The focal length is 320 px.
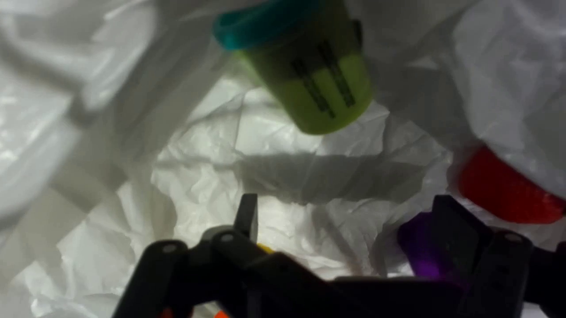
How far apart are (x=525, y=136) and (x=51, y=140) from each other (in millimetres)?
146

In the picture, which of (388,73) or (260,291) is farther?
(388,73)

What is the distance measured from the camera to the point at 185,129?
16.8 cm

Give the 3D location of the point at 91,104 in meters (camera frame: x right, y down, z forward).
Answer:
(-0.048, -0.014, 0.080)

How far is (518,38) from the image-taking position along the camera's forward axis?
0.089 m

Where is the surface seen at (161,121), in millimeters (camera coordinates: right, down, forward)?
(-62, -20, 165)

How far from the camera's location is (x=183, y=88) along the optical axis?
0.156 m

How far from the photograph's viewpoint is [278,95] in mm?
124

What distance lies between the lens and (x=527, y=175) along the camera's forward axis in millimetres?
122

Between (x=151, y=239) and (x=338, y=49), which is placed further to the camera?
(x=151, y=239)

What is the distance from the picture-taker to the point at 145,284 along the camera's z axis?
90 millimetres

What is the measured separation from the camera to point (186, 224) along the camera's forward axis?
20.9cm

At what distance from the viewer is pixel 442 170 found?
17.9 centimetres

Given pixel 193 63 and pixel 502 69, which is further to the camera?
pixel 193 63

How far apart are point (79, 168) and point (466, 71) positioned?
6.04 inches

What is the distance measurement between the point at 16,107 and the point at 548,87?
147 millimetres

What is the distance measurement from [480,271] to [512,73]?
0.192 feet

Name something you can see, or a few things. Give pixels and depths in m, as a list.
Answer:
- teal lid (266, 25): 0.099 m
